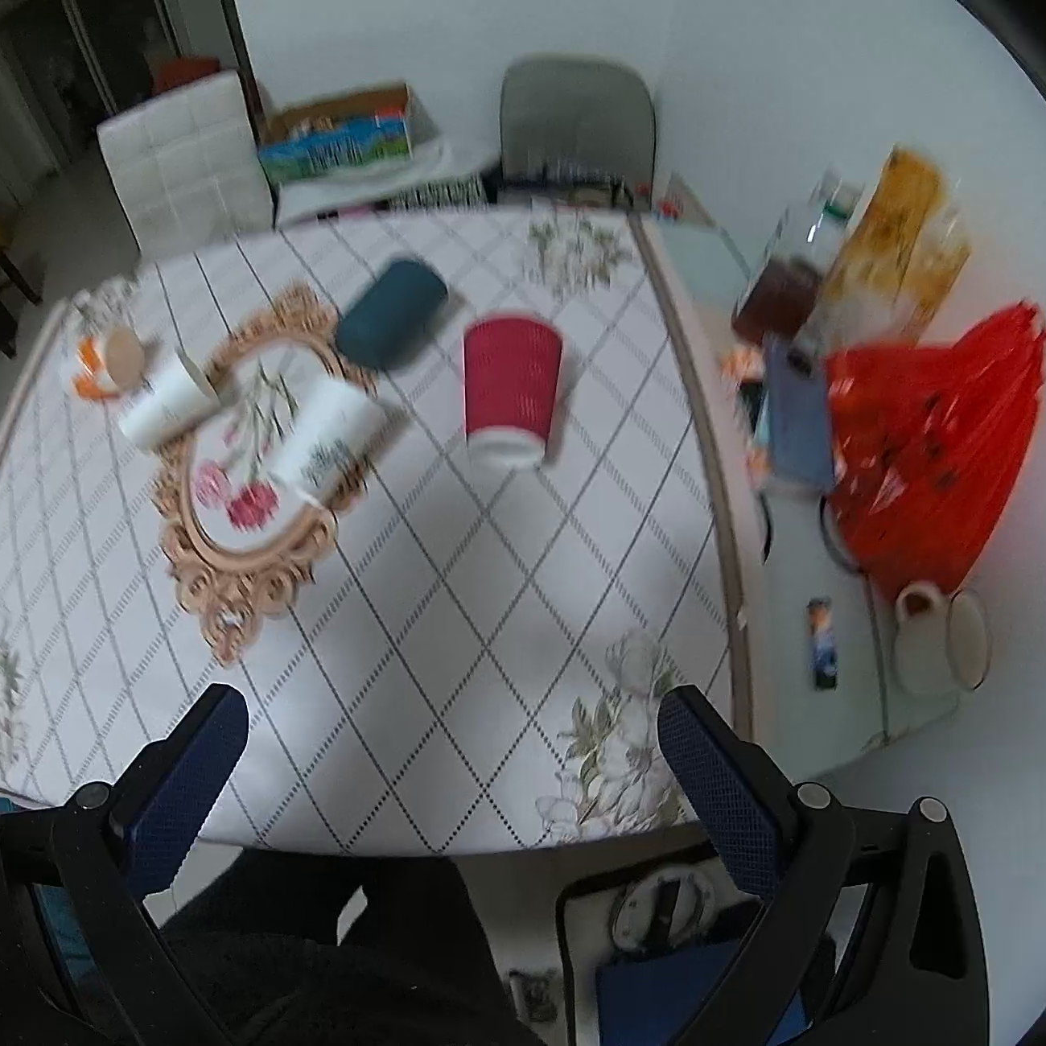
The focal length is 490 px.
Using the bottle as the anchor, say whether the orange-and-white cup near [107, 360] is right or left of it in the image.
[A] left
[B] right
A
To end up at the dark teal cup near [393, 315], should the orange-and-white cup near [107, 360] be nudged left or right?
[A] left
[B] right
B
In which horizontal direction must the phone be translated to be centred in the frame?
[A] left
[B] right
A
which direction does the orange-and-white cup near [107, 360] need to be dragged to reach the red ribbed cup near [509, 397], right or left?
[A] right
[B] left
A
